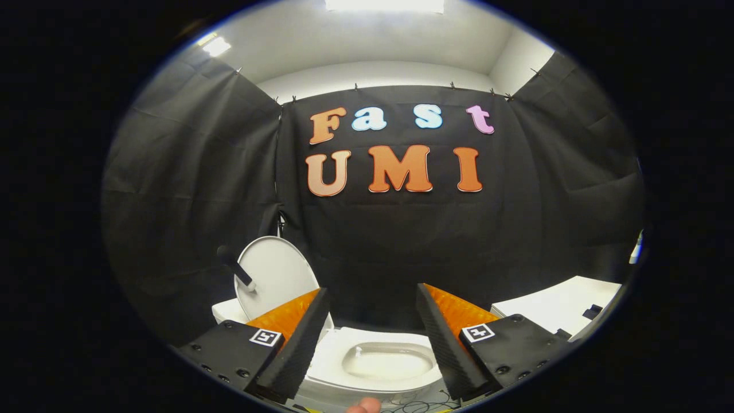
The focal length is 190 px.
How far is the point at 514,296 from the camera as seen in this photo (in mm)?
987

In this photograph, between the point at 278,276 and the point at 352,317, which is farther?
the point at 352,317

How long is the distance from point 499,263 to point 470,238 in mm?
323

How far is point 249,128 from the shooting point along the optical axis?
1.025m

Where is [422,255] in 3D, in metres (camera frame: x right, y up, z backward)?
(0.303, -0.289, -1.093)

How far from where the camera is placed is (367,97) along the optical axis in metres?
1.211

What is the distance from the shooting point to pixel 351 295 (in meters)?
1.206

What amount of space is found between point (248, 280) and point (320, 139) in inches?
47.46

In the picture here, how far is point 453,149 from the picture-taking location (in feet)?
3.557

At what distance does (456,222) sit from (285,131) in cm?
154.9

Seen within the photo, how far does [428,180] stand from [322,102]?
117.2cm

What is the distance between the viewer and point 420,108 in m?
1.125

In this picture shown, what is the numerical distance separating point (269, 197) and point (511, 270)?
1879 millimetres

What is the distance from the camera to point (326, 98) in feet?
4.239

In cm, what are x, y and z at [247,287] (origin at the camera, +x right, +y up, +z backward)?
(-32.2, -21.7, -36.9)

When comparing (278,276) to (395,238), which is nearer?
(278,276)

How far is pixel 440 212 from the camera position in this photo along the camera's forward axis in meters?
1.084

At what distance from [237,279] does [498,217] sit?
135.6 centimetres

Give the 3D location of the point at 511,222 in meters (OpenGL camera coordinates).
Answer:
(0.943, -0.067, -1.021)

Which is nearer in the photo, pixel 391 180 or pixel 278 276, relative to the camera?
pixel 278 276

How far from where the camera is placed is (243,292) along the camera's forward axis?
359mm
